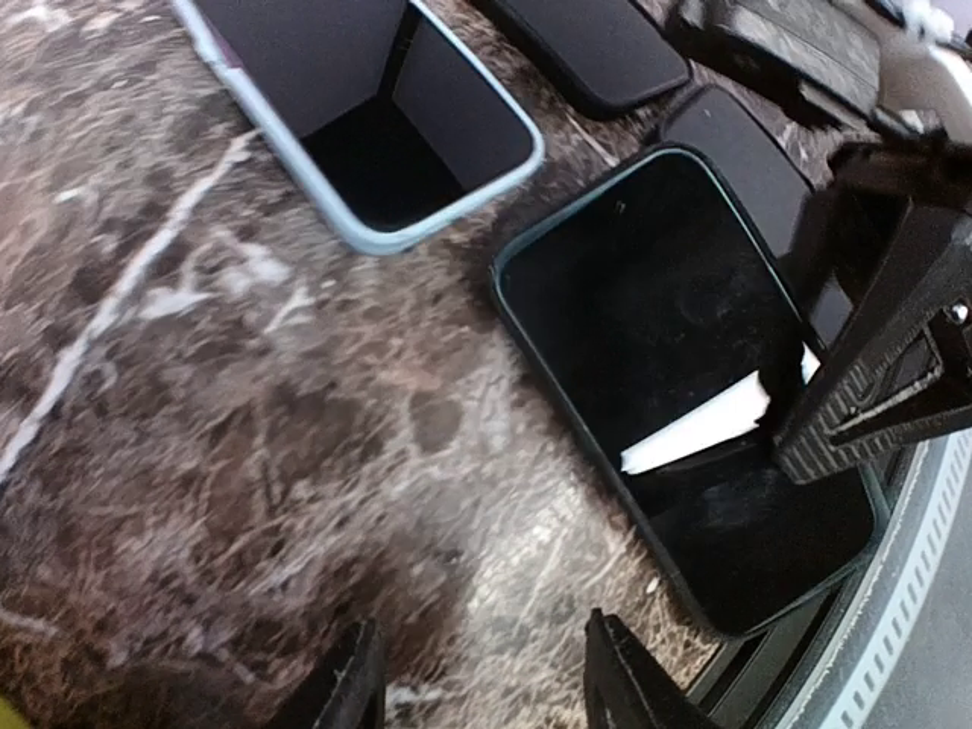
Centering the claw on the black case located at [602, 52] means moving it 4.9 cm to the right and 13.0 cm up.
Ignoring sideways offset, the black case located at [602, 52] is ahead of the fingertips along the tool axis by 15.7 cm.
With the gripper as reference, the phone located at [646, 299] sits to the right.
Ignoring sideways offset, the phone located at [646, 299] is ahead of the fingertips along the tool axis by 6.7 cm.
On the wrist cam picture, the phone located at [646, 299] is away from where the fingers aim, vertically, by 4.9 cm up.
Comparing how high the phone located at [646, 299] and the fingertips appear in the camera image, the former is higher.
